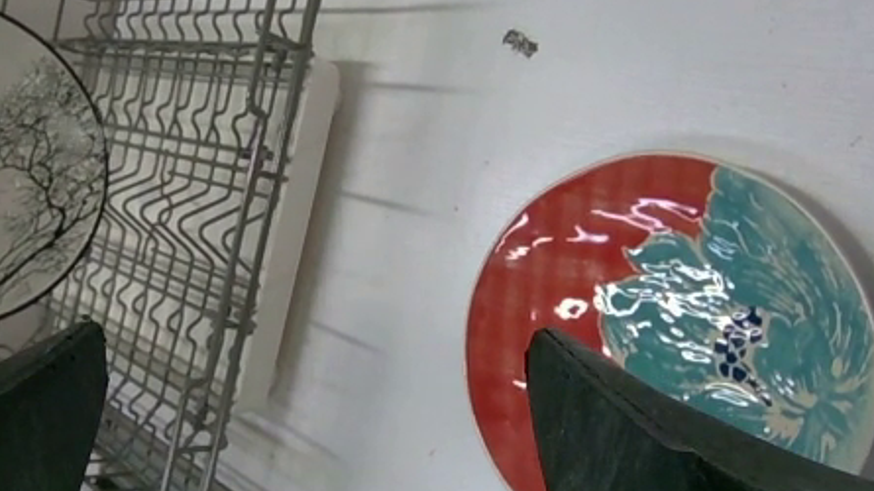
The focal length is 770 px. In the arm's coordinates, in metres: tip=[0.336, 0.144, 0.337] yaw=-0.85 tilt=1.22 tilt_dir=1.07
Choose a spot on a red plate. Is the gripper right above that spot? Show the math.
Red plate: at (546, 268)
Going straight down, the gripper lands at: (777, 382)
Error right in the picture ≈ -0.116 m
Error up in the picture ≈ 0.068 m
Picture right, in the arm's axes = (cos(yaw), sin(yaw)) = (cos(-0.85), sin(-0.85)) = (0.660, -0.751)
Picture up, in the arm's axes = (-sin(yaw), cos(yaw)) = (0.751, 0.660)
Move = error right × picture right + error up × picture up = -0.116 × (0.660, -0.751) + 0.068 × (0.751, 0.660) = (-0.025, 0.132) m
New position = tip + move = (0.336, 0.144) + (-0.025, 0.132) = (0.311, 0.276) m
Distance to move = √((-0.025)² + 0.132²) = 0.134 m
Lined up (within 0.02 m)? 0.134 ≥ 0.02, so no
